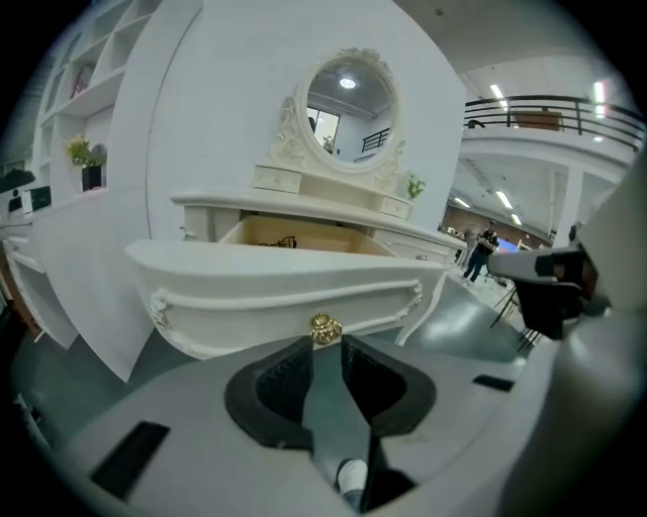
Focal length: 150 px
At what distance from the camera does pixel [354, 215] appear? Tell me briefly.
Answer: About 34.3 cm from the camera.
At what distance from the camera does pixel [283, 204] appear? Tell me briefly.
Answer: About 28.0 cm from the camera.
At what distance from the camera does pixel [187, 218] appear? Tell me briefly.
Answer: About 25.7 cm from the camera.
At what distance from the camera does pixel [438, 198] appear? Tell me briefly.
Answer: About 89.3 cm from the camera.
At what distance from the camera does pixel [377, 169] appear? Tell me briefly.
Answer: About 68.7 cm from the camera.
At what distance from the camera does pixel [294, 129] appear? Tell me briefly.
Answer: About 52.5 cm from the camera.
Estimate how far from the lens pixel [455, 204] is. Tell me briefly.
Answer: About 453.1 cm from the camera.
Checking: how far is pixel [294, 129] from pixel [187, 218]? Answer in a sentence.
Answer: I get 56.1 cm.
